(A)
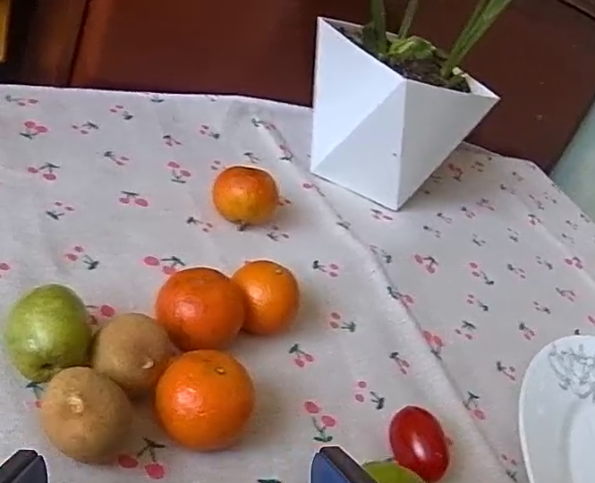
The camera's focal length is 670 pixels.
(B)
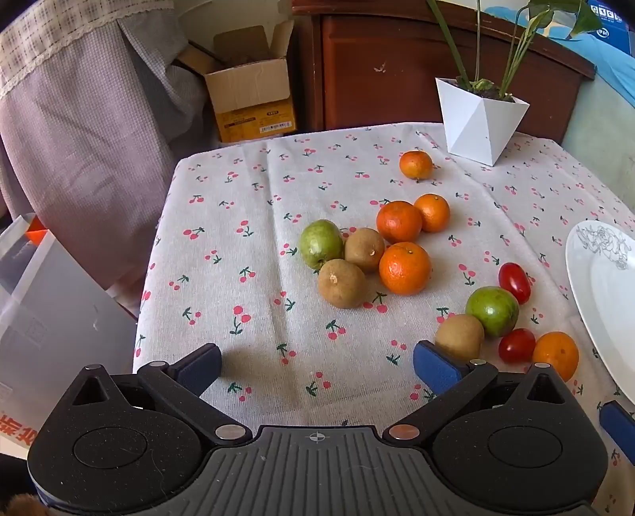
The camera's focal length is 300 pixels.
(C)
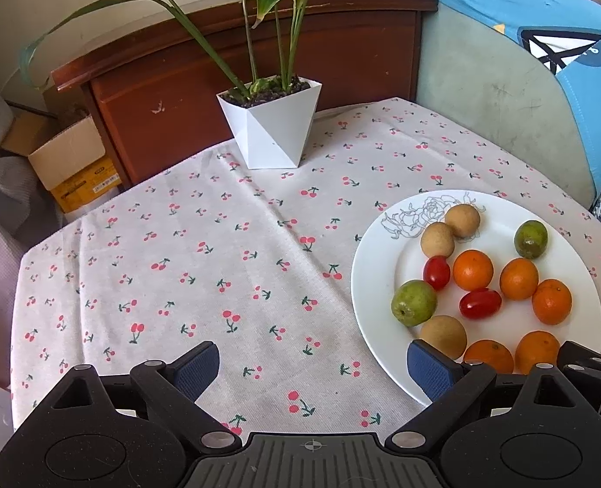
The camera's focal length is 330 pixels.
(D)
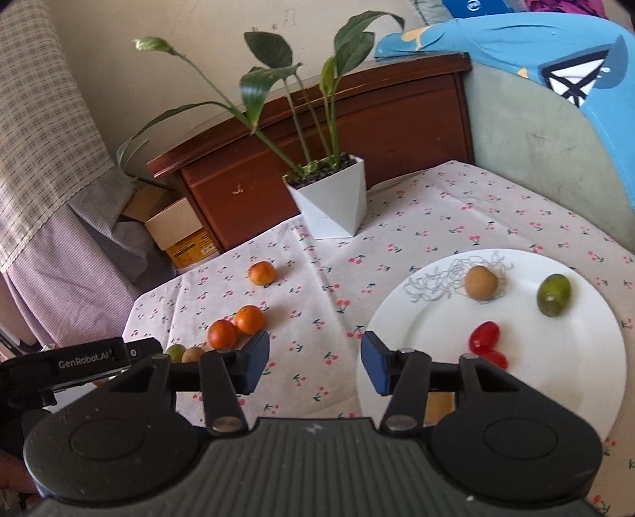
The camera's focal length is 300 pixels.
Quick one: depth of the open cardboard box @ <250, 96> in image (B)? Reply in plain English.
It's roughly 0.38 meters from the lens.
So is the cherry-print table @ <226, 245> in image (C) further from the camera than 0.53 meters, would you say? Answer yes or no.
No.
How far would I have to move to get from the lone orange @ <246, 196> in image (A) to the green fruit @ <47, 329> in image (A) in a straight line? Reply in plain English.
Somewhere around 0.14 meters.
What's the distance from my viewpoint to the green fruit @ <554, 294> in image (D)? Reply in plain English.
I'd estimate 0.16 meters.
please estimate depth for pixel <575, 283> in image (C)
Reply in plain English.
About 0.19 meters from the camera.
